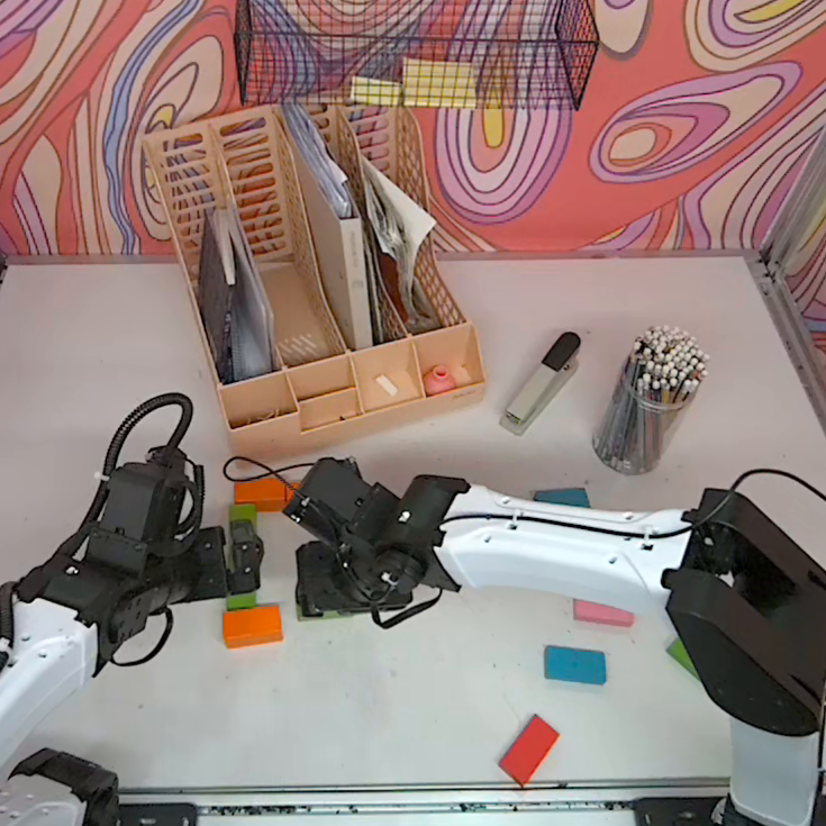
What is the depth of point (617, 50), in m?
1.031
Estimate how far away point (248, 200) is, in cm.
108.8
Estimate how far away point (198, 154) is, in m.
1.025
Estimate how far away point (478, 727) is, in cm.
81.5
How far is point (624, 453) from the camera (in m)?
0.983
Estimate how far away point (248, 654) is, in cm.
86.9
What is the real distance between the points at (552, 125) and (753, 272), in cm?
40.2
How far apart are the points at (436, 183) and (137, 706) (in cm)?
76.7
